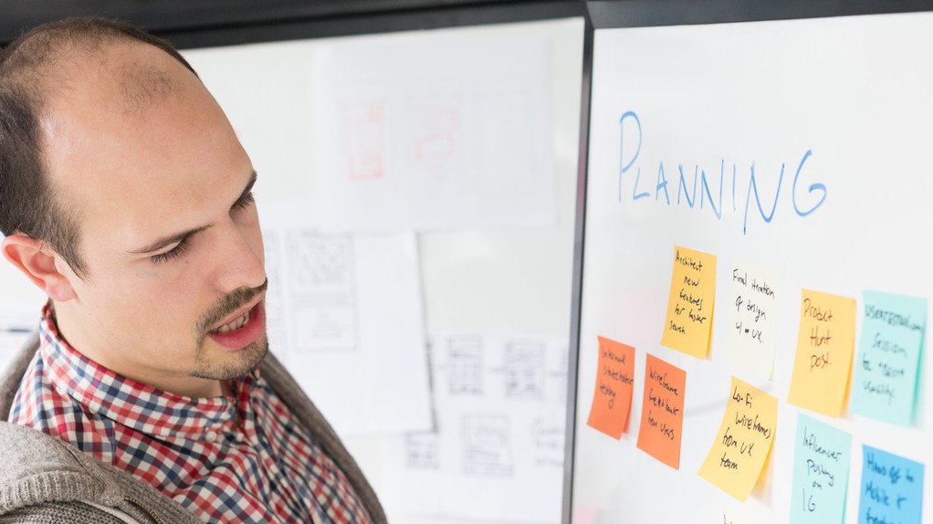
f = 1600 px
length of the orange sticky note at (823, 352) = 70mm
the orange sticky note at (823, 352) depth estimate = 952mm
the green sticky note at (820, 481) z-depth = 971mm
